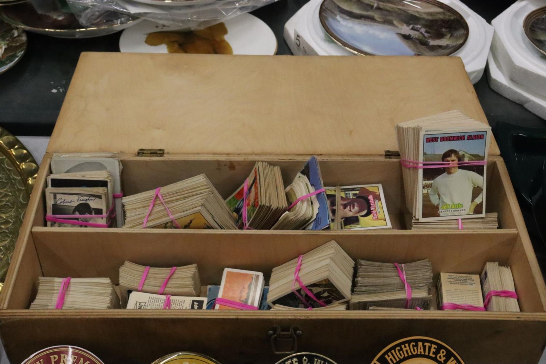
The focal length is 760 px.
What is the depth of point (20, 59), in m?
0.955
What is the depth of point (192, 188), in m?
0.741
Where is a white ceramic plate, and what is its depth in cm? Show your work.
Location: (236, 37)
Edge pixels: (119, 38), (274, 36)
Size in pixels = √((274 - 119)² + (38 - 36)²) = 155 px
True size ≈ 19.6 cm
Distance from the camera = focal length × true size / size in pixels = 760 × 19.6 / 155 = 96.1 cm
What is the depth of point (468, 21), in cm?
97.7
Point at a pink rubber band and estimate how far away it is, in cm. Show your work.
Location: (442, 163)
Edge pixels: (400, 163), (486, 162)
Size in pixels = √((486 - 400)² + (163 - 162)²) = 86 px
True size ≈ 8.4 cm
Distance from the camera = focal length × true size / size in pixels = 760 × 8.4 / 86 = 74.2 cm
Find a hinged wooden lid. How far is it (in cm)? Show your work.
Location: (254, 101)
Edge pixels: (60, 111), (477, 98)
Size in pixels = √((477 - 60)² + (111 - 98)²) = 417 px
True size ≈ 45.0 cm
Distance from the camera = focal length × true size / size in pixels = 760 × 45.0 / 417 = 82.0 cm
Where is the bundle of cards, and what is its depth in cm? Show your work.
Location: (181, 207)
Edge pixels: (124, 208), (226, 206)
Size in pixels = √((226 - 124)² + (208 - 206)²) = 102 px
True size ≈ 9.9 cm
Distance from the camera = focal length × true size / size in pixels = 760 × 9.9 / 102 = 73.8 cm
